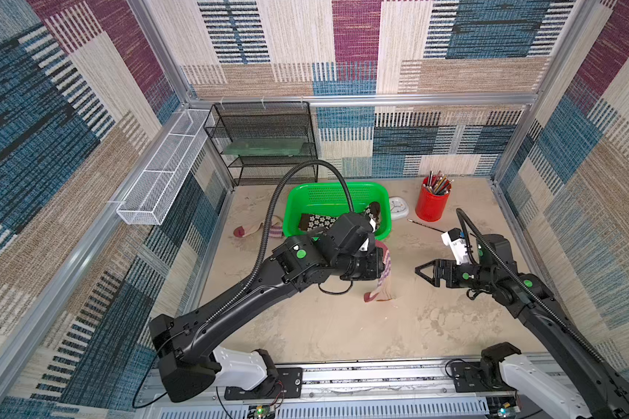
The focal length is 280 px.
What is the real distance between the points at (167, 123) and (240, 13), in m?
0.39
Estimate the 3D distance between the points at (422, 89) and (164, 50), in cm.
79.8
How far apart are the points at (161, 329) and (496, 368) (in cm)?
68.6
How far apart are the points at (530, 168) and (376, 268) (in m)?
0.83
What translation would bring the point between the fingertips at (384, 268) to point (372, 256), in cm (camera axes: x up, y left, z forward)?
4.5, 3.4, -9.0
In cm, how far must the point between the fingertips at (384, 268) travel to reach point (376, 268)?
10.8
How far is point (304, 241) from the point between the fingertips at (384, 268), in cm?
26.7
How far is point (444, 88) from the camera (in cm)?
95.2
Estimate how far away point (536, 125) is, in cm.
100.1
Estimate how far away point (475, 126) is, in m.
1.08
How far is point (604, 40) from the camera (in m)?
0.72
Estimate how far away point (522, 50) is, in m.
0.85
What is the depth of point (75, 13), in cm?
57.5
